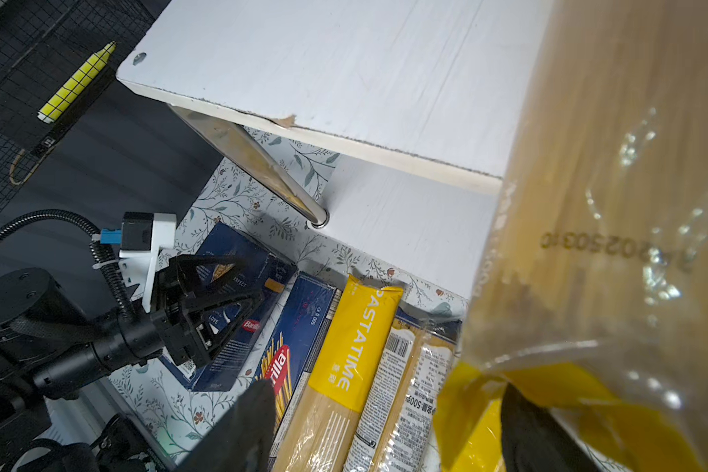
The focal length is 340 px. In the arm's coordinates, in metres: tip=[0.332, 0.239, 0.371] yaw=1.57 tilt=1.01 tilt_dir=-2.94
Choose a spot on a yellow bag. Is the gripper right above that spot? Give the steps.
Yellow bag: pixel (678, 175)
Where the gripper would land: (394, 399)
Gap right in the image: about 0.077 m
Gap up in the image: about 0.040 m
Image right, in the arm's axes = (cos(yaw), sin(yaw)) = (cos(1.57), sin(1.57)) = (0.001, 1.000)
Image up, in the arm's axes = (-sin(yaw), cos(yaw)) = (-1.000, 0.001)
Move = gap right * image right + gap up * image up = 0.077 * (0.001, 1.000) + 0.040 * (-1.000, 0.001) = (-0.040, 0.077) m
New position = tip + move = (0.332, 0.239) + (-0.040, 0.077) = (0.292, 0.316) m
Distance to move = sqrt((-0.040)^2 + 0.077^2) = 0.087 m
Lined up (within 0.02 m)? 0.087 >= 0.02, so no
